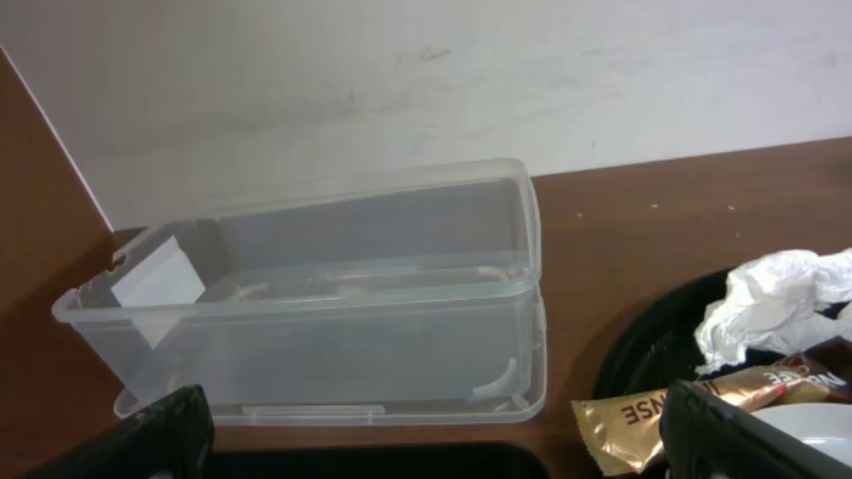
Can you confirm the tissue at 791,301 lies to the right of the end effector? Yes.
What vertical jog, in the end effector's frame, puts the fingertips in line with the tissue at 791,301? 10 centimeters down.
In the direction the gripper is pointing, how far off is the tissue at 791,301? Approx. 19 centimeters.
